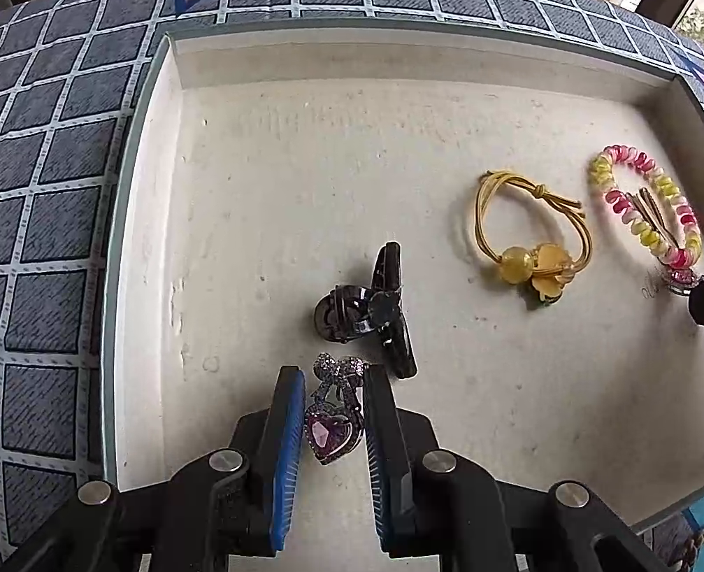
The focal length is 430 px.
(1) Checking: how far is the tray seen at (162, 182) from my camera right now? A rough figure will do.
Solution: Roughly 15 cm from the viewpoint.
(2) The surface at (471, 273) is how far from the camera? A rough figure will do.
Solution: Close to 16 cm.
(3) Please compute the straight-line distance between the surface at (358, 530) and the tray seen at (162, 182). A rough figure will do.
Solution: About 14 cm, straight-line.
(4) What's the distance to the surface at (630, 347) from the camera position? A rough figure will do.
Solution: About 15 cm from the camera.
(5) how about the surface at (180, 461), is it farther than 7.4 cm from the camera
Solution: yes
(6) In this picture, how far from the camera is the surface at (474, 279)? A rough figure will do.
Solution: The depth is 15 cm.
